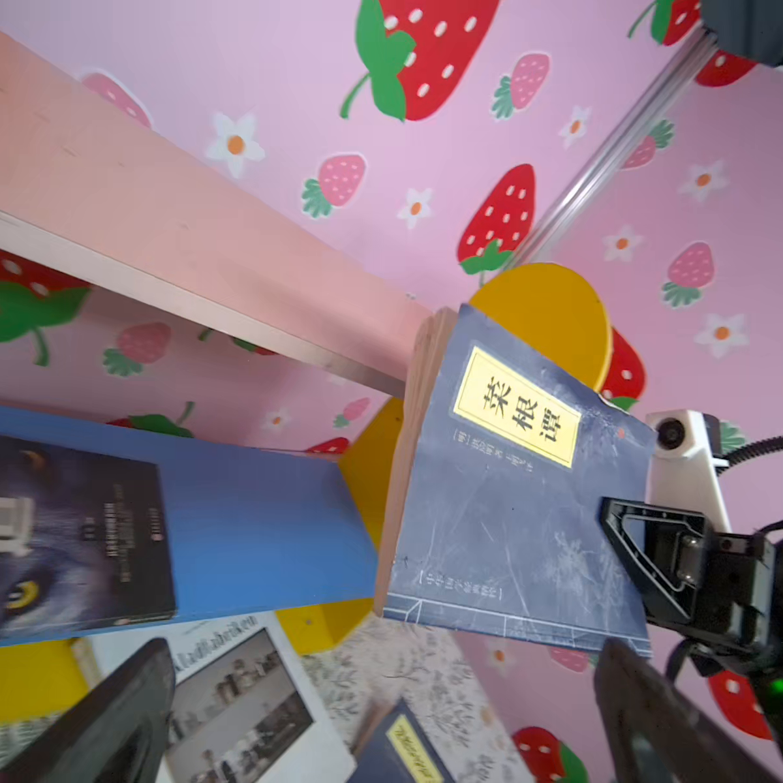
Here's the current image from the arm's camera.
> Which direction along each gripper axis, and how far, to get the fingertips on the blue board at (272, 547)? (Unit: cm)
The gripper should go 11.9 centimetres to the left, 24.5 centimetres down and 30.0 centimetres forward.
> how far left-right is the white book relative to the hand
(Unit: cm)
I'd say 13.2 centimetres to the left.
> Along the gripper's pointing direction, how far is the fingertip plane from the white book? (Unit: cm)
About 19.9 centimetres along the axis.
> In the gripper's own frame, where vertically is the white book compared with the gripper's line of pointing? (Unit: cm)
Should be 36.6 centimetres down.
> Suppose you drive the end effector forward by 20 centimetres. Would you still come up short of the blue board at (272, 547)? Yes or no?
yes
